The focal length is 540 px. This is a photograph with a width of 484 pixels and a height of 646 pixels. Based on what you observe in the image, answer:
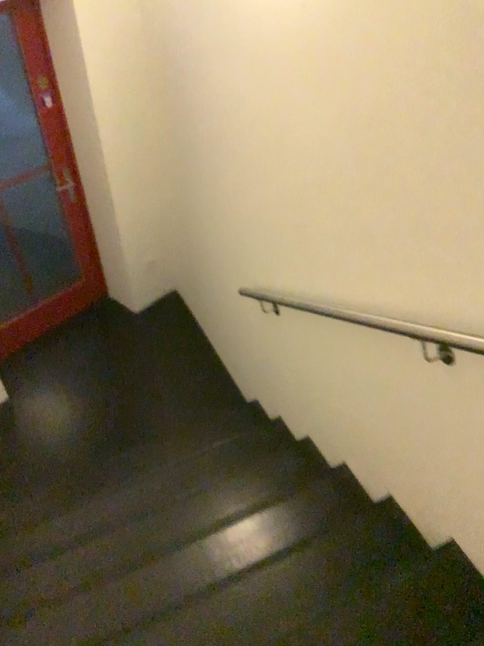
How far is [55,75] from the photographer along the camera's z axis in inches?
118

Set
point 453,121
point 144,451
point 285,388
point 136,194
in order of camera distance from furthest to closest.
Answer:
point 136,194, point 144,451, point 285,388, point 453,121

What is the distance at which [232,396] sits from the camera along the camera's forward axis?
3385 millimetres

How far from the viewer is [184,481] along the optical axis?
259 centimetres

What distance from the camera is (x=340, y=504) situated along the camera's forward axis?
2.13 metres

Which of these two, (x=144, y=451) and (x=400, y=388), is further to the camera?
(x=144, y=451)

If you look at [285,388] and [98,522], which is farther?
[285,388]

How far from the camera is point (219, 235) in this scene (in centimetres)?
289

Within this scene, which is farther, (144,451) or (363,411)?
(144,451)

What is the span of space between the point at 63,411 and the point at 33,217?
1247 mm

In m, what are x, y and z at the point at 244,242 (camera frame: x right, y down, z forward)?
(0.02, -0.35, 2.58)

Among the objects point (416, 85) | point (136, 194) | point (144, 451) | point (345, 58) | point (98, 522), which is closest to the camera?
point (416, 85)

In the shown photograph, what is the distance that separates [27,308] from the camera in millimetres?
3754

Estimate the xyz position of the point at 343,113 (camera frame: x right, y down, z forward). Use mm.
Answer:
(290, -577, 1542)

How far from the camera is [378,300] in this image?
1.68 metres

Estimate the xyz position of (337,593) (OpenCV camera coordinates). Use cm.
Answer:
(30, 85, 166)

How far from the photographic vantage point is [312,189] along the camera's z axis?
183 cm

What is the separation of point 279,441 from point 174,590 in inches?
40.0

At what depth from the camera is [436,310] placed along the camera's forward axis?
143 cm

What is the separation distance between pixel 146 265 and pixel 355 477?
2158 millimetres

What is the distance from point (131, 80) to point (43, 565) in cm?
246

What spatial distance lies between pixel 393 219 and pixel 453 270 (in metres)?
0.24

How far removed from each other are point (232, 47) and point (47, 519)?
2.20 meters
